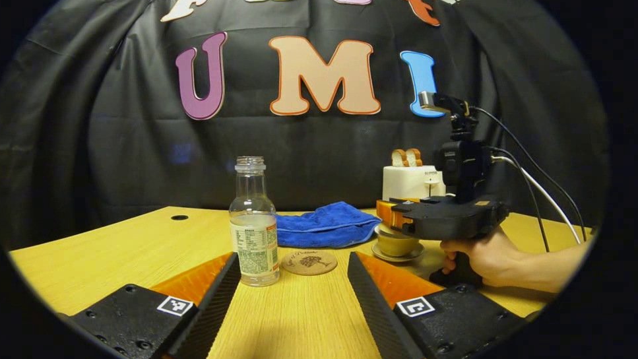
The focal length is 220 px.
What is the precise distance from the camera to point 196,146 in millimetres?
618

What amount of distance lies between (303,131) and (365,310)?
58.8 centimetres

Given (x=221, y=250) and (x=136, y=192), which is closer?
(x=221, y=250)

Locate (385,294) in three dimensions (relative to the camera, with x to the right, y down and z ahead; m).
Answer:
(0.039, 0.073, 0.098)

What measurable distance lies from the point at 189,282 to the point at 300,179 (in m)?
0.568

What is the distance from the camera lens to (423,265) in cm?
29.5

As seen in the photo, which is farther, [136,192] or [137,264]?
[136,192]

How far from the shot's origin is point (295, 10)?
1.802 feet

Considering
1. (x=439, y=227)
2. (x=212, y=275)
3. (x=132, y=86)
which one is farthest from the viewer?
(x=132, y=86)

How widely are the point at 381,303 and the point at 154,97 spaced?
0.898 meters

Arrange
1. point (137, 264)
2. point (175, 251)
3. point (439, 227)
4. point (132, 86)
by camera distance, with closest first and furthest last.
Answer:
point (439, 227)
point (137, 264)
point (175, 251)
point (132, 86)

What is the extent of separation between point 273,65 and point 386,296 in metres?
0.705

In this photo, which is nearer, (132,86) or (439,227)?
(439,227)

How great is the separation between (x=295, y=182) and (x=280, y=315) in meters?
0.494

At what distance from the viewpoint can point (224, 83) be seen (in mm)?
570

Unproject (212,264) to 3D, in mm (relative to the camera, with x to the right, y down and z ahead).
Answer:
(-71, 68, 121)

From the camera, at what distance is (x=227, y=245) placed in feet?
1.324

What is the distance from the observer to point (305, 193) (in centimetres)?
66.6

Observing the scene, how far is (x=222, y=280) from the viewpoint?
0.346ft

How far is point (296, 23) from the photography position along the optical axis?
55.8 cm

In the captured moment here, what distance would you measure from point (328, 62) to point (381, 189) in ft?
1.664

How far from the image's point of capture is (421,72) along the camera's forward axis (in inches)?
24.20

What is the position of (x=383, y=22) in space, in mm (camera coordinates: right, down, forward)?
(286, -695, 590)
